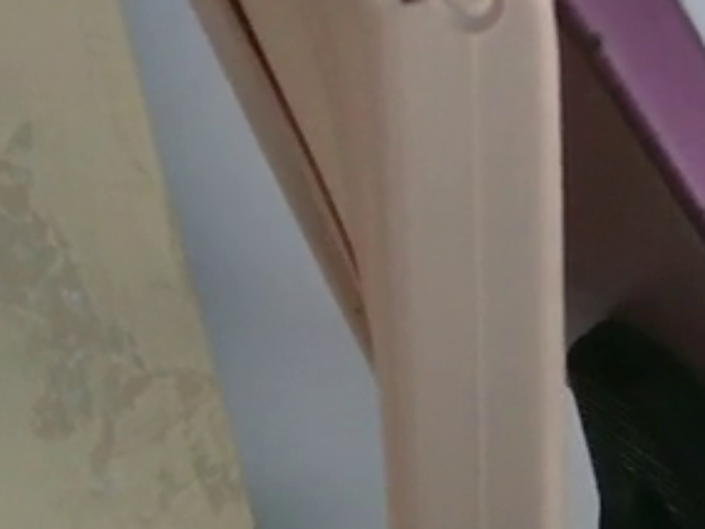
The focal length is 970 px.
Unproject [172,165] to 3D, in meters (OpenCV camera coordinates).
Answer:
(-0.135, -0.074, 0.768)

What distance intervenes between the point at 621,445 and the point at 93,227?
1.738 ft

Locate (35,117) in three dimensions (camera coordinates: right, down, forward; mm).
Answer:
(-173, -80, 565)

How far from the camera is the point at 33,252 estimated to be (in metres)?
0.53

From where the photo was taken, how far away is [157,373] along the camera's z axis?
2.070 ft

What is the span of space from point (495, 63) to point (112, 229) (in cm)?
58.3

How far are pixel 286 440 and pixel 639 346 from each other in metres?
0.71

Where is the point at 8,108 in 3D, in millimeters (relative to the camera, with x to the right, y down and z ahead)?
(-179, -81, 540)

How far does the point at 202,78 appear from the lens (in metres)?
0.76

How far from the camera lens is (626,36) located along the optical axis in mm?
66

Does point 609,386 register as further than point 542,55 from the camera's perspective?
Yes

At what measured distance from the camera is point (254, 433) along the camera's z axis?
783 millimetres

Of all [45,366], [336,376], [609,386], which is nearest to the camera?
[609,386]

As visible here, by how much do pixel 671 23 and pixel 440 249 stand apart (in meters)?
0.03

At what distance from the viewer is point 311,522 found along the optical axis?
78.5 cm

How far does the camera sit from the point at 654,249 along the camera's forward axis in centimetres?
7.7

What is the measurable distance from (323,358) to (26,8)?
0.33 meters

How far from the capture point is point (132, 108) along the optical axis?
2.250ft

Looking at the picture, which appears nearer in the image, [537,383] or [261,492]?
[537,383]

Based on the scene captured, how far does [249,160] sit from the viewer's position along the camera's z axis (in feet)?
2.49

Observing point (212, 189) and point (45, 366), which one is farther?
point (212, 189)

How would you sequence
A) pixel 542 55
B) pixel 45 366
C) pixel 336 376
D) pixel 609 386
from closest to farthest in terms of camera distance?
pixel 542 55
pixel 609 386
pixel 45 366
pixel 336 376

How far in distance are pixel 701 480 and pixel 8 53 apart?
0.53m
